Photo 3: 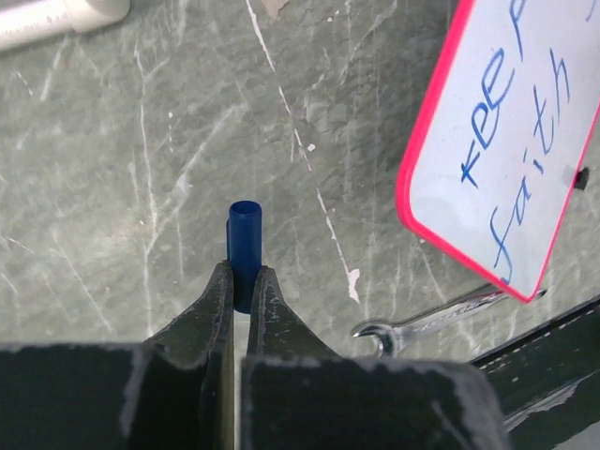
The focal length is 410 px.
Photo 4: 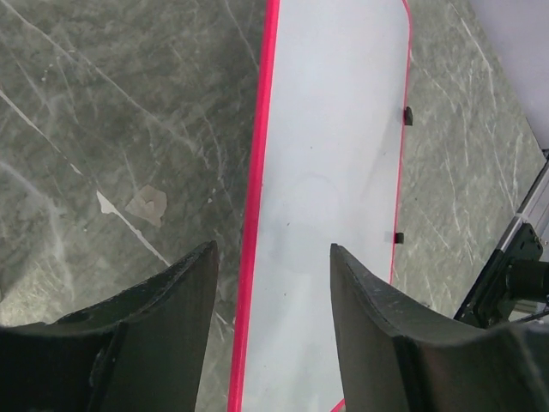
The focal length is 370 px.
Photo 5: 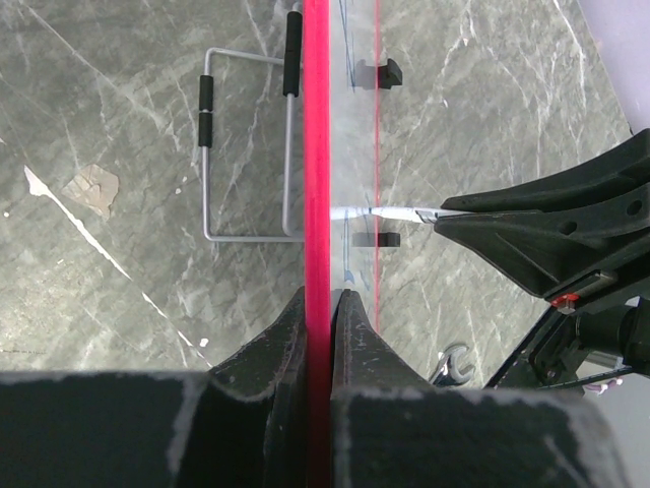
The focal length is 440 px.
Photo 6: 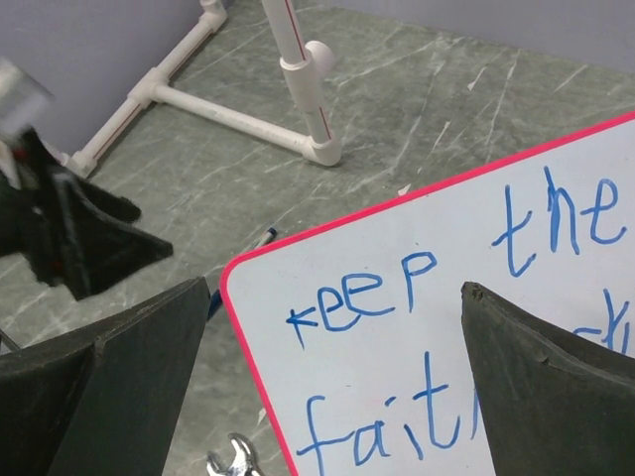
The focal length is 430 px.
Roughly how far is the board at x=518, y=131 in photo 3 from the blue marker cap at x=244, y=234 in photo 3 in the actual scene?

24.2 centimeters

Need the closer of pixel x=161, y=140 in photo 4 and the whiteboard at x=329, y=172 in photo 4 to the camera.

The whiteboard at x=329, y=172 in photo 4

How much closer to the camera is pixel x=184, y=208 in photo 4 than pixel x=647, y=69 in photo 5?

21.3 centimeters

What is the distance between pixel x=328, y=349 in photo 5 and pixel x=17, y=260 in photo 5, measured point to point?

29.5 centimeters

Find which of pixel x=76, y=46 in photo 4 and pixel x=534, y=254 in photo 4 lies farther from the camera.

Pixel x=534, y=254 in photo 4

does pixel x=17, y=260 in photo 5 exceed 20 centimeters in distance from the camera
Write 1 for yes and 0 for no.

1

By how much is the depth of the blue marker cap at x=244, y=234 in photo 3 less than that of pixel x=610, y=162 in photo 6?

16.4 centimeters

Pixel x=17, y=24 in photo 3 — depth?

28.6 centimeters

